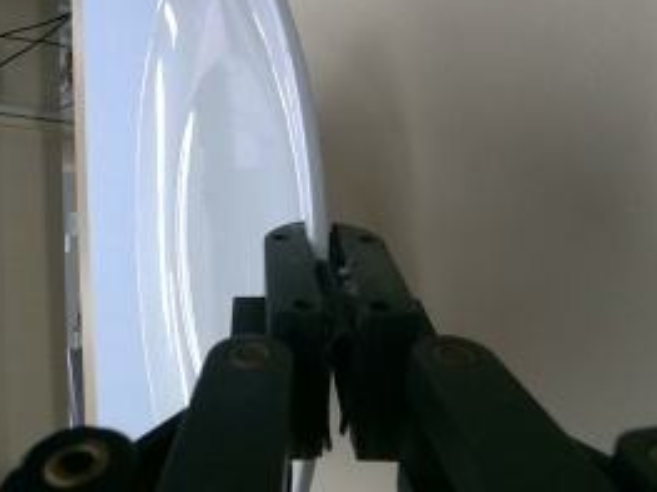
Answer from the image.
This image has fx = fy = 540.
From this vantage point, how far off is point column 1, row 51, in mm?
Around 1492 millimetres
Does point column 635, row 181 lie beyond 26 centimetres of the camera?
No
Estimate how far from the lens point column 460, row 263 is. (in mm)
Around 193 millimetres
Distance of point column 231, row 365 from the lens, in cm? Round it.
Around 7 centimetres
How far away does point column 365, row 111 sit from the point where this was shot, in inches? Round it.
Around 9 inches
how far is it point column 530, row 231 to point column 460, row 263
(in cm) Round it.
Around 3 centimetres
